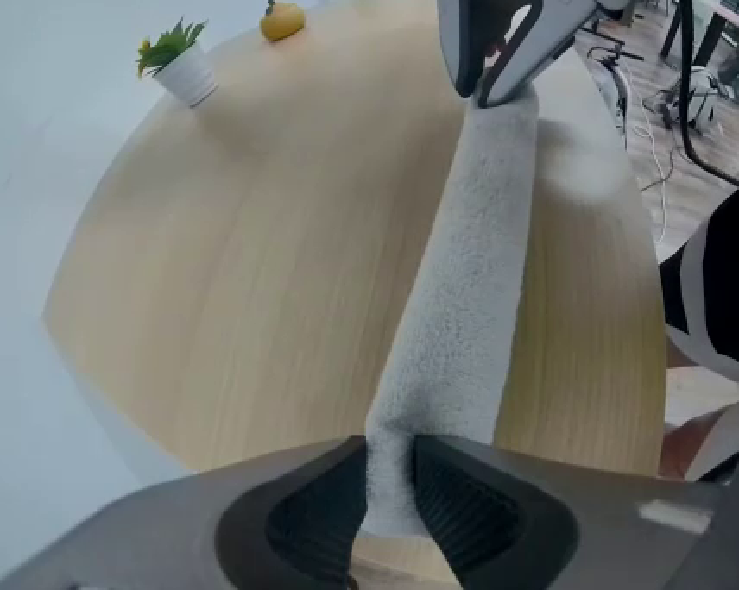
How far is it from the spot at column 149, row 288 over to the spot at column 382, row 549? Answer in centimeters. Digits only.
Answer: 29.7
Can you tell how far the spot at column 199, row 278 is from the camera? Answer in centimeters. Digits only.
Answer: 20.2
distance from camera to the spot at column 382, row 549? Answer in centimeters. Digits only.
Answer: 10.0
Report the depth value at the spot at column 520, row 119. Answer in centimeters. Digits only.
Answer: 15.5
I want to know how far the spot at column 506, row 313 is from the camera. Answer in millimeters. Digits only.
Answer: 127
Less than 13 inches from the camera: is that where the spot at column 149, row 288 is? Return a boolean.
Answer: true
